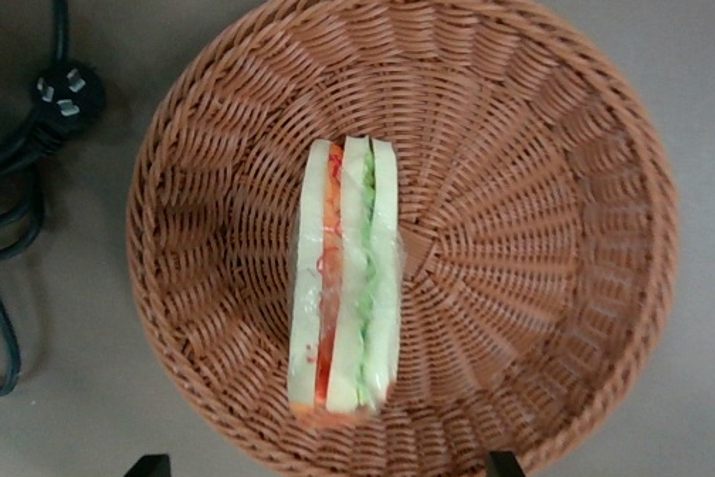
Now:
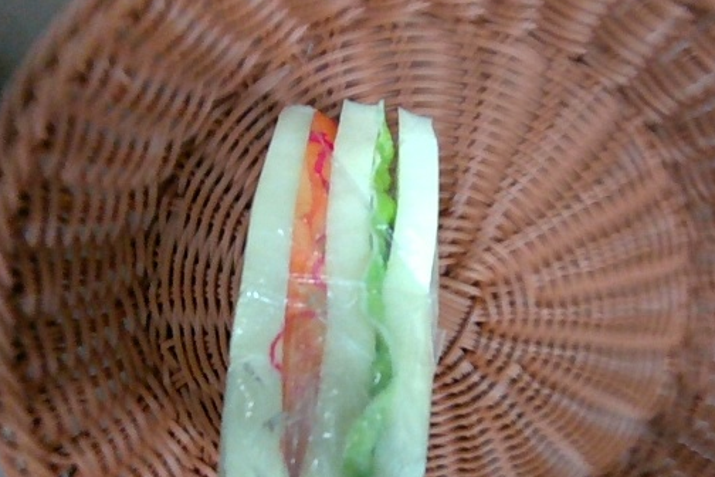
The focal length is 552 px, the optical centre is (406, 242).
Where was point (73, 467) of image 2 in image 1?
[186, 340]
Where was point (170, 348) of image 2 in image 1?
[240, 272]
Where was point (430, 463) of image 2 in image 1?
[407, 347]
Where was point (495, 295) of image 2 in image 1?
[447, 237]
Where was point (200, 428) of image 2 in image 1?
[258, 325]
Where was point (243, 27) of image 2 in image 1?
[286, 70]
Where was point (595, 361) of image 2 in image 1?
[514, 280]
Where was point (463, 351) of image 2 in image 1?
[427, 272]
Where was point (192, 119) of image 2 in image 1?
[254, 125]
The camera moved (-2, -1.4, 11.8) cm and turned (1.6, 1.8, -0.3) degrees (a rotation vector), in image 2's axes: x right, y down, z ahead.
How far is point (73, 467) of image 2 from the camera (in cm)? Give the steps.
In image 1: (186, 340)
Lens distortion: small
Corrected for the turn = (186, 340) rotated by (-1.6, -1.8, 0.3) degrees = (164, 356)
Disparity in y = 356 − 467 = -111 px
Pixels from centre = 356 − 242 = 114 px
Depth = (focal length × move down − pixels from centre × move ahead) ÷ disparity = (552 × (-1.4) − 114 × 11.8) ÷ (-111) = (-772.8 − 1345.2) ÷ (-111) = -2118 ÷ (-111) = 19.1 cm
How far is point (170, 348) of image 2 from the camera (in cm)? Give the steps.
In image 1: (240, 272)
Lens distortion: small
Corrected for the turn = (240, 272) rotated by (-1.6, -1.8, 0.3) degrees = (220, 287)
Disparity in y = 287 − 348 = -61 px
Pixels from centre = 287 − 242 = 45 px
Depth = (focal length × move down − pixels from centre × move ahead) ÷ disparity = (552 × (-1.4) − 45 × 11.8) ÷ (-61) = (-772.8 − 531) ÷ (-61) = -1303.8 ÷ (-61) = 21.4 cm
